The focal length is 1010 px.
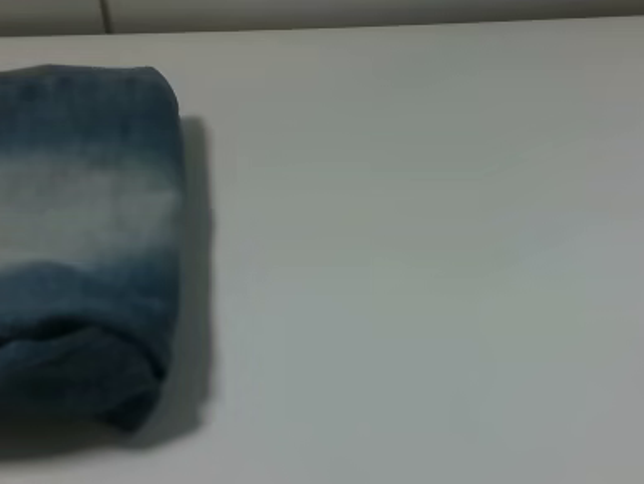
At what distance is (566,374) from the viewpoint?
0.477m

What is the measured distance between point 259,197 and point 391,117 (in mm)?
109

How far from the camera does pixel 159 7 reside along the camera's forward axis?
729 mm

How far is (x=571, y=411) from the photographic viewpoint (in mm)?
460

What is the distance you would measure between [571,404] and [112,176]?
0.271 meters

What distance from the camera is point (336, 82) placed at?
2.153 feet

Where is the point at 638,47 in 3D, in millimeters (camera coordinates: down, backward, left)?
(-131, -688, -214)

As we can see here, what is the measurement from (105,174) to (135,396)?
15.3 centimetres

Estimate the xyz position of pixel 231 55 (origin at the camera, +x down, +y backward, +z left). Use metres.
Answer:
(-0.121, -0.677, 0.059)

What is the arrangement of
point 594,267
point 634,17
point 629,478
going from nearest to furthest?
point 629,478, point 594,267, point 634,17

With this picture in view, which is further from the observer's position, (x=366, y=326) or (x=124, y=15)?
(x=124, y=15)

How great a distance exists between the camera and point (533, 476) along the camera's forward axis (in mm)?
435

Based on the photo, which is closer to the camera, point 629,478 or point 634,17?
point 629,478

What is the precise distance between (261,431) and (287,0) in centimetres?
37.7

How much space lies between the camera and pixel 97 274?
1.617 ft

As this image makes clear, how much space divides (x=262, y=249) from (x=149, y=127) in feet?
0.358

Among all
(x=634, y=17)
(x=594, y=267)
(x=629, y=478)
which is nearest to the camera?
(x=629, y=478)

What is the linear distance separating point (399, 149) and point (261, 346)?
17.4cm

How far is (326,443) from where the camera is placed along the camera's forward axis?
44.9 cm

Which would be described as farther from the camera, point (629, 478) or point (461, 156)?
point (461, 156)

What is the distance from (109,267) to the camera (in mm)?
499

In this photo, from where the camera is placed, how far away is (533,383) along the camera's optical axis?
47.3 centimetres

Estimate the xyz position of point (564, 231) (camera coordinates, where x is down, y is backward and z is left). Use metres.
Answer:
(-0.006, -0.552, -0.133)
